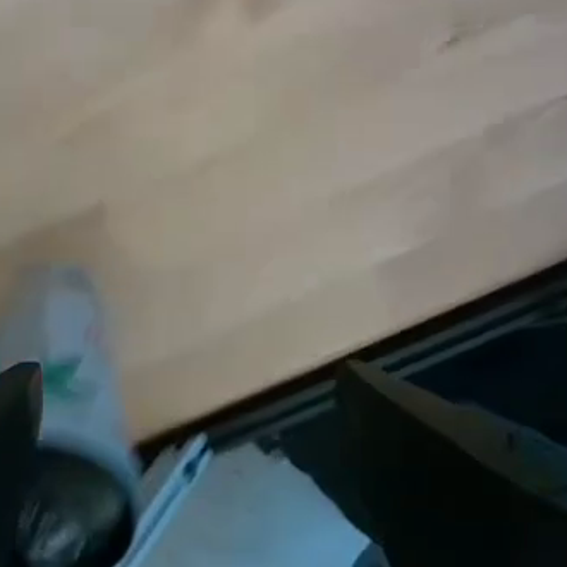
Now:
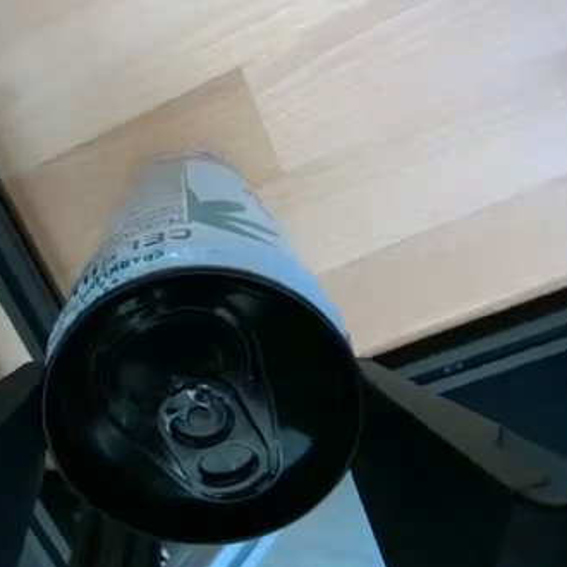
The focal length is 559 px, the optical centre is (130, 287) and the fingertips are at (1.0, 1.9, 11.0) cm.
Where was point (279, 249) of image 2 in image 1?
[98, 403]
